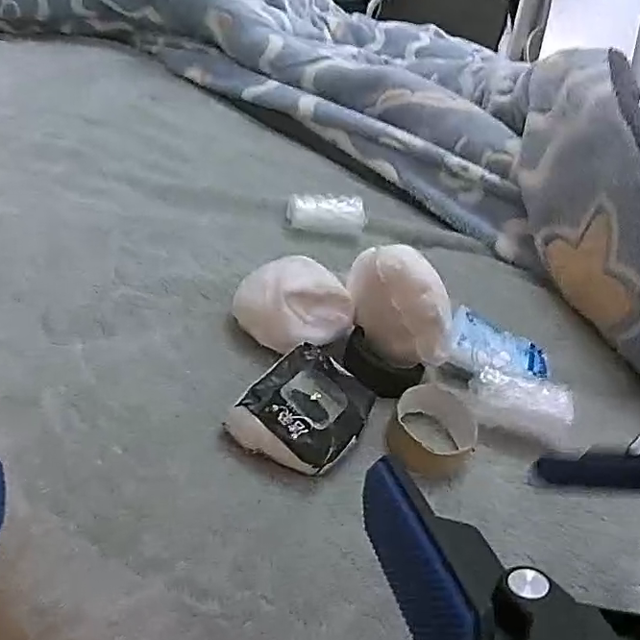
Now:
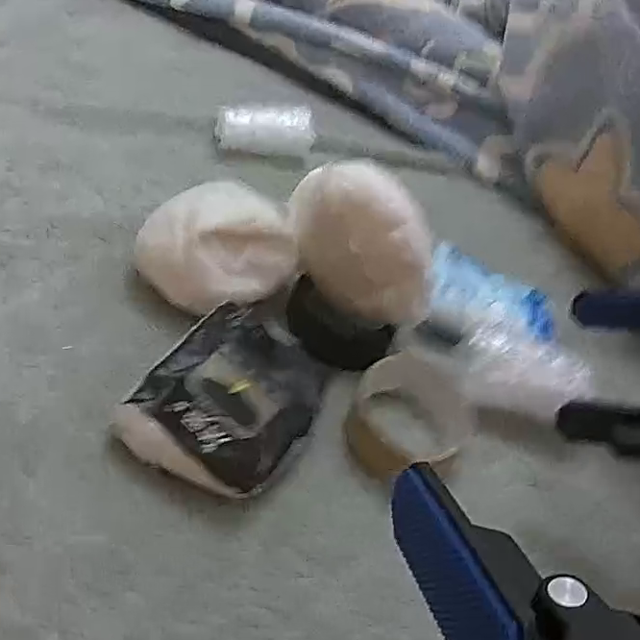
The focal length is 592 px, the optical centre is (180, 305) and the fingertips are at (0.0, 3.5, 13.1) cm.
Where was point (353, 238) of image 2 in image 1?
[393, 299]
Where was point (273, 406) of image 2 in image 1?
[339, 409]
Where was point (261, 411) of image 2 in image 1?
[331, 412]
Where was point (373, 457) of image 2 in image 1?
[406, 454]
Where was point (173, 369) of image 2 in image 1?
[268, 385]
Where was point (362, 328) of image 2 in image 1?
[397, 366]
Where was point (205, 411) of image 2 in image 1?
[292, 411]
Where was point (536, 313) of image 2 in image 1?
[535, 360]
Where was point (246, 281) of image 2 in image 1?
[317, 330]
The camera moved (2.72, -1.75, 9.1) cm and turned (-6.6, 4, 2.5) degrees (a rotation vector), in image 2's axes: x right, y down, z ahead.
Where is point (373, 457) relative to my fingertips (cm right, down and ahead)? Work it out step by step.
In image 1: (406, 454)
Lens distortion: large, but it has little effect on this depth
With the camera's turn undone = (406, 454) rotated by (6.6, -4, -2.5) degrees = (360, 372)
Disparity in y = 372 - 457 = -85 px
Pixels from centre = 372 - 305 = 67 px
Depth = (focal length * move down - pixels from centre * move ahead) / disparity = (592 * (-1.75) - 67 * 9.1) / (-85) = (-1036 - 609.7) / (-85) = -1645.7 / (-85) = 19.4 cm
Right of the camera: about 6.7 cm
Down from the camera: about 5.3 cm
From the fingertips = (right, down, depth) - fingertips = (6.7, 5.3, 19.4) - (0.0, 3.5, 13.1) = (6.7, 1.8, 6.3) cm
Between the fingers? no
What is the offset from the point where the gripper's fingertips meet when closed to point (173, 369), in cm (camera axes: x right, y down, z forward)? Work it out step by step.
In image 1: (268, 385)
Lens distortion: small
With the camera's turn undone = (268, 385) rotated by (6.6, -4, -2.5) degrees = (227, 313)
Disparity in y = 313 - 369 = -56 px
Pixels from centre = 313 - 305 = 8 px
Depth = (focal length * move down - pixels from centre * move ahead) / disparity = (592 * (-1.75) - 8 * 9.1) / (-56) = (-1036 - 72.8) / (-56) = -1108.8 / (-56) = 19.8 cm
Right of the camera = (x - centre x) * depth / focal length = (173 - 180) * 19.8 / 592 = -0.2 cm
Down from the camera = (y - centre y) * depth / focal length = (369 - 305) * 19.8 / 592 = 2.1 cm
From the fingertips = (right, down, depth) - fingertips = (-0.2, 2.1, 19.8) - (0.0, 3.5, 13.1) = (-0.2, -1.4, 6.7) cm
Between the fingers? no
